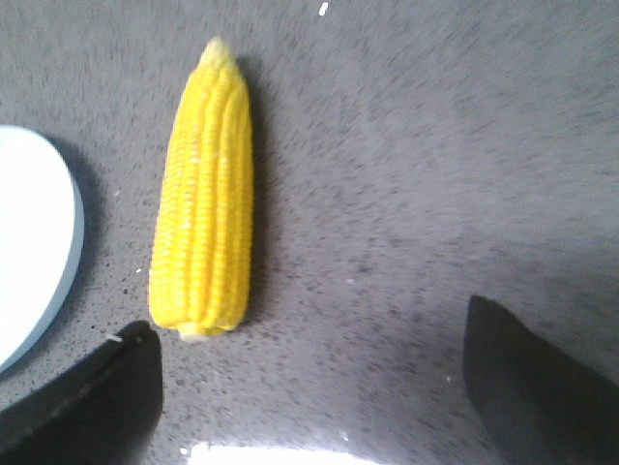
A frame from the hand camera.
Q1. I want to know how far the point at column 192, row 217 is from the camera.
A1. 238 mm

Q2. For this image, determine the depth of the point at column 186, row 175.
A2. 248 mm

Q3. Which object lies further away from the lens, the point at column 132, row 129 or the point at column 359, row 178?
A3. the point at column 132, row 129

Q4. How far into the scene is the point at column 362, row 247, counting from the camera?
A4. 259 mm

